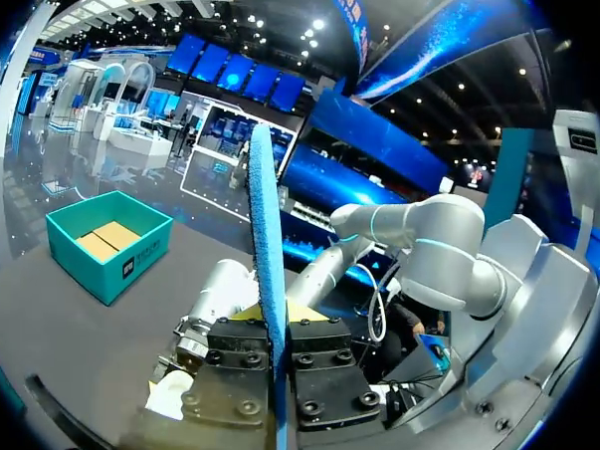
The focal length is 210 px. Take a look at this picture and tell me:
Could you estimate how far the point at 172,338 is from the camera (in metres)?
0.39

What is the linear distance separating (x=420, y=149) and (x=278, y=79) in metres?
5.12

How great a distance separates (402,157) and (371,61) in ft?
12.79

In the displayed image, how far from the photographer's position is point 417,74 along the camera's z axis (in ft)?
10.31

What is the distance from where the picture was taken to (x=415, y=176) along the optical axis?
2.20 m

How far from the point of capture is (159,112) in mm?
4616

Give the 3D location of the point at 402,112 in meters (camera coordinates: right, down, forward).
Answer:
(3.138, -3.371, 5.152)

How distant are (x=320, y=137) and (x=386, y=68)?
3723 millimetres

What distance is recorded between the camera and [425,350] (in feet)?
2.67

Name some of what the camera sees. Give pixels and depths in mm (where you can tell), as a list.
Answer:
- insole (263,234)
- teal box (136,268): 465 mm

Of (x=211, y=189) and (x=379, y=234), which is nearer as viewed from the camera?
(x=379, y=234)

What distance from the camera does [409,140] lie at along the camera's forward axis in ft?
6.77

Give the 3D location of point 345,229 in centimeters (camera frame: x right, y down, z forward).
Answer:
(13.7, 1.3, 62.2)

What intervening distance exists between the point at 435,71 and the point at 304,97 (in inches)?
151.33

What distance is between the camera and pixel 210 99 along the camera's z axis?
510.2 cm

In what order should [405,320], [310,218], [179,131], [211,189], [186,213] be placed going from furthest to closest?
[179,131] > [211,189] > [186,213] > [310,218] > [405,320]

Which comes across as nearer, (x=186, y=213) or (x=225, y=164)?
(x=186, y=213)

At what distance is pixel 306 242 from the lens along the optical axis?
2453 mm
